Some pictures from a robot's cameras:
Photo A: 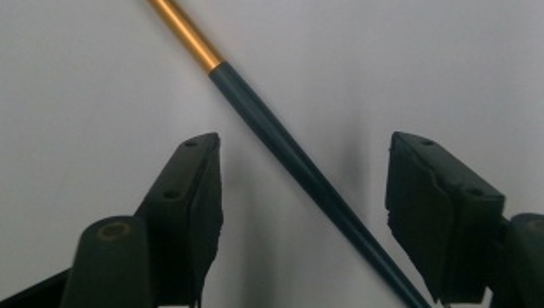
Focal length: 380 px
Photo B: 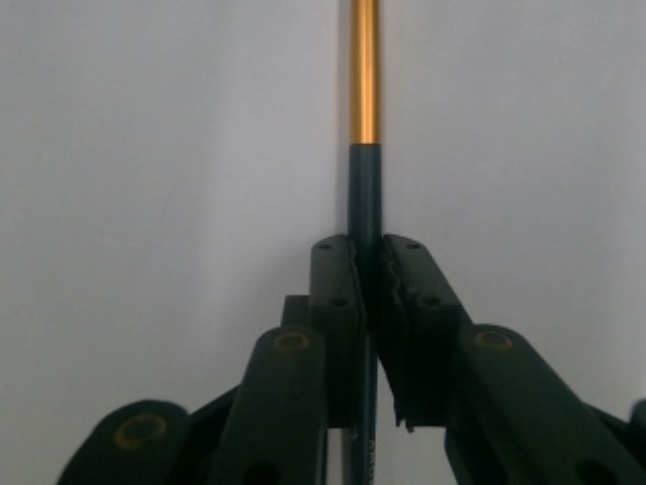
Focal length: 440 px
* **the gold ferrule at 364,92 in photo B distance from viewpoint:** 4.0 in.
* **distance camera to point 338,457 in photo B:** 3.9 in.
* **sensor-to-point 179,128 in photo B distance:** 4.1 in.
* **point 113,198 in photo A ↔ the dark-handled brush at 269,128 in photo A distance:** 2.1 in.
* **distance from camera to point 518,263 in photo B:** 4.3 in.
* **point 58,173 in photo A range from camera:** 4.6 in.
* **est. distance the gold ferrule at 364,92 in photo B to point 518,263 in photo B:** 2.2 in.
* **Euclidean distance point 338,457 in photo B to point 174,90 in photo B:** 3.6 in.
